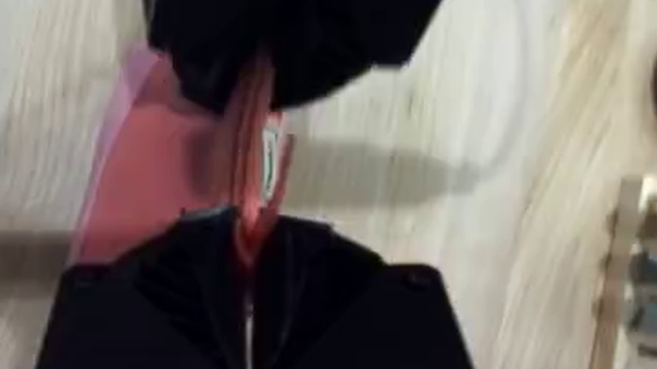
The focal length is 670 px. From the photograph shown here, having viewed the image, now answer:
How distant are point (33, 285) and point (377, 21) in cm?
18.9

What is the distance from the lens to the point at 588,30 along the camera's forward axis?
409 millimetres

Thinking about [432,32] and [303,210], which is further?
[432,32]

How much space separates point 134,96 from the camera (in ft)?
0.940

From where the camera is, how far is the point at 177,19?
0.188 metres

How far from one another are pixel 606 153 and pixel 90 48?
295mm

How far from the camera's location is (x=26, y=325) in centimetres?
28.3

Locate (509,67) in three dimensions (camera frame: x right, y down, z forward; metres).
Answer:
(0.099, -0.065, 0.387)

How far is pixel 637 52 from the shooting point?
42.3cm

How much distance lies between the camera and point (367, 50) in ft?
0.709

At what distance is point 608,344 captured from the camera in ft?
1.298

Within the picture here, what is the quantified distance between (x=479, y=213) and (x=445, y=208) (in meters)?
0.022

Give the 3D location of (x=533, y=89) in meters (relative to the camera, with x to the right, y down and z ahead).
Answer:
(0.113, -0.054, 0.393)

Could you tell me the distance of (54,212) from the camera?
0.948 ft

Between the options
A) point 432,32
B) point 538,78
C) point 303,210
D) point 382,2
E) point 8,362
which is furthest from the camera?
point 538,78

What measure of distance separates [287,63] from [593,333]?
272mm

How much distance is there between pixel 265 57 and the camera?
228 millimetres

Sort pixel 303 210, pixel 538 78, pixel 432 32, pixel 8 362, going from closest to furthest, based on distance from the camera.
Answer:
pixel 8 362 → pixel 303 210 → pixel 432 32 → pixel 538 78

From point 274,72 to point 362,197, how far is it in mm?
131

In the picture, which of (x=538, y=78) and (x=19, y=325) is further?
(x=538, y=78)

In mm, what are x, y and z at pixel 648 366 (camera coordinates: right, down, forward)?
(178, 102, 401)

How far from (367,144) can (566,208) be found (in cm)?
12.8

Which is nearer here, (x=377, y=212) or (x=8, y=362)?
(x=8, y=362)
